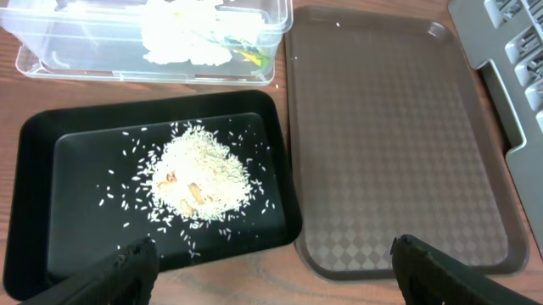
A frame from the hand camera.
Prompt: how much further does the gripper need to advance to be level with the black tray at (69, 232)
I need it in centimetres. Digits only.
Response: 14.7

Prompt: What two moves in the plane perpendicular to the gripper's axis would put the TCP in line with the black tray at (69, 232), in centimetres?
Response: left: 21.3, then down: 12.7

